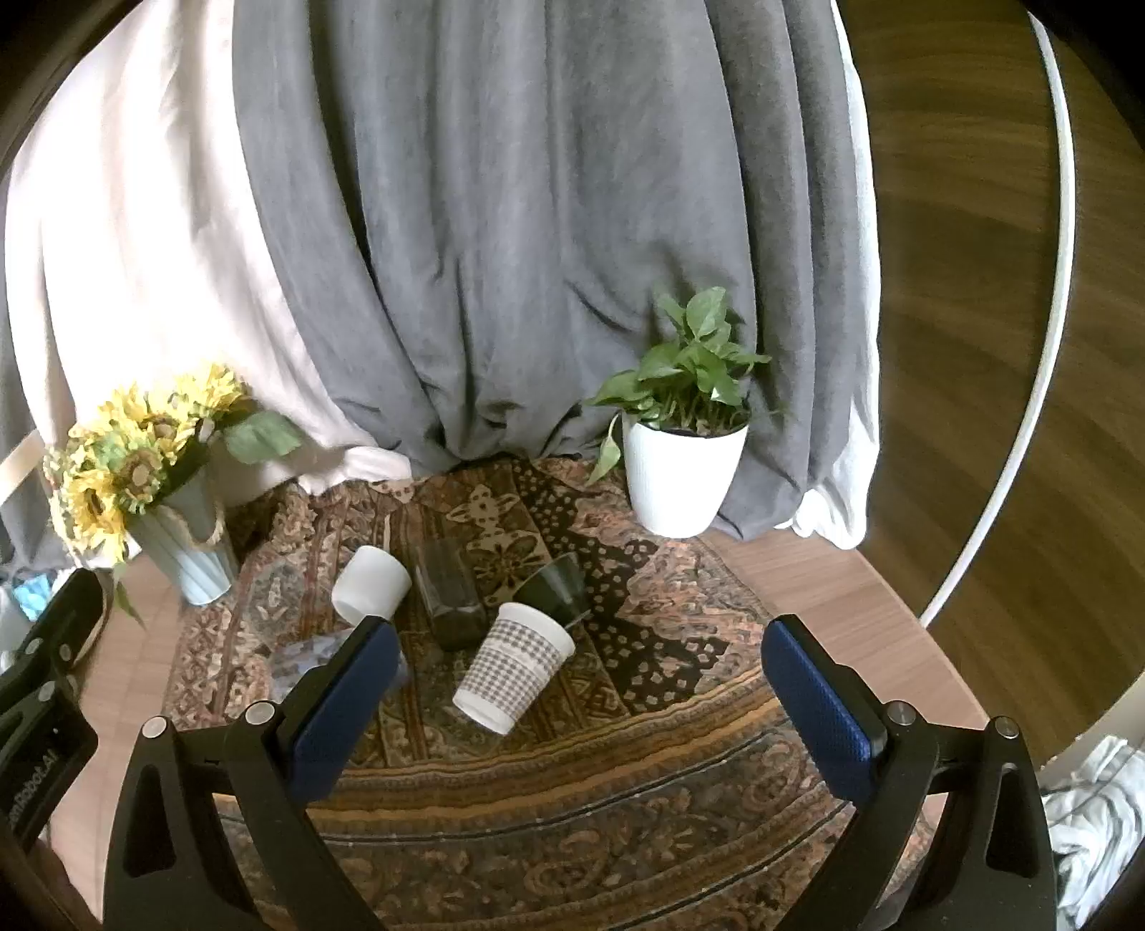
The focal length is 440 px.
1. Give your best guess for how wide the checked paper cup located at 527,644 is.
approx. 5.9cm
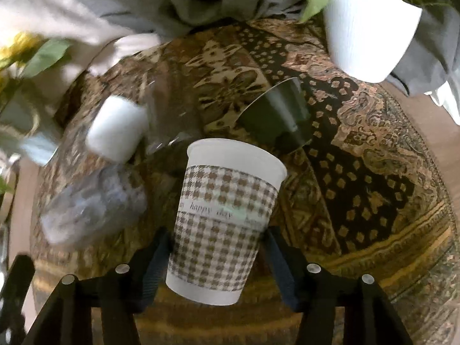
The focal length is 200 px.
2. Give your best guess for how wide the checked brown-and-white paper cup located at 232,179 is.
approx. 5.0cm
